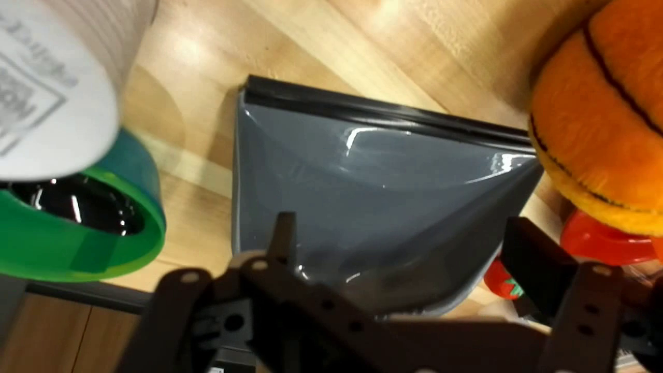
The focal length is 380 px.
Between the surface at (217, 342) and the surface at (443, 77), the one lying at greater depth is the surface at (443, 77).
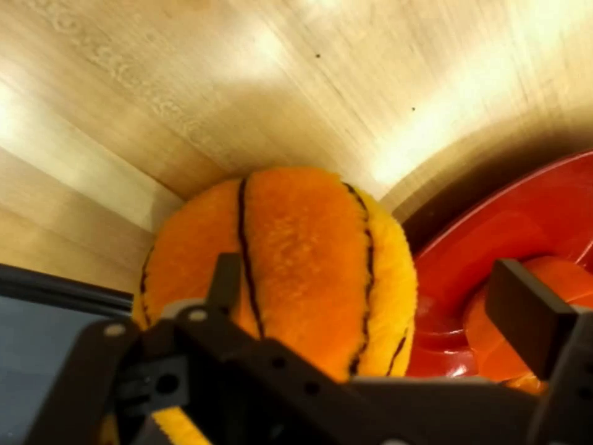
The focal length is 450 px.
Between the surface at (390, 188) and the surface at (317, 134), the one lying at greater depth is the surface at (390, 188).
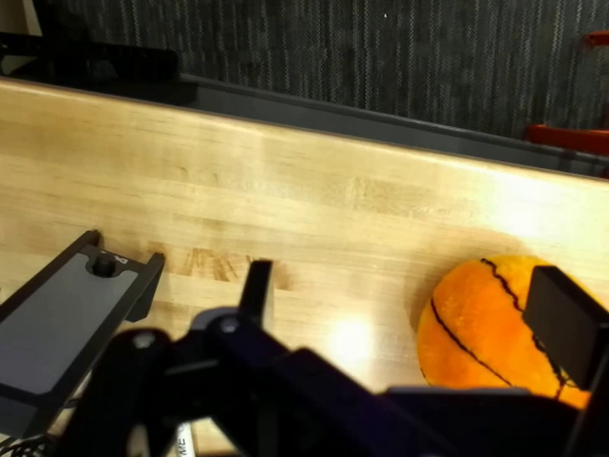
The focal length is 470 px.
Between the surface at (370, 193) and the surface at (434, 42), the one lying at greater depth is the surface at (434, 42).
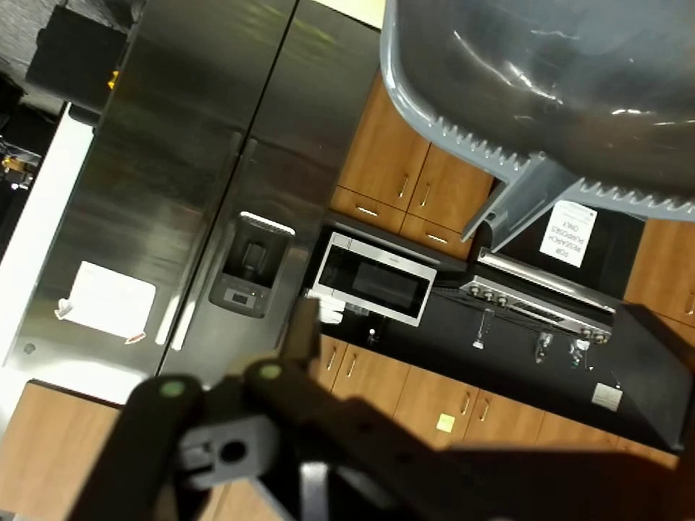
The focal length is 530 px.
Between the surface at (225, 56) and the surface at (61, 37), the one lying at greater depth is the surface at (61, 37).
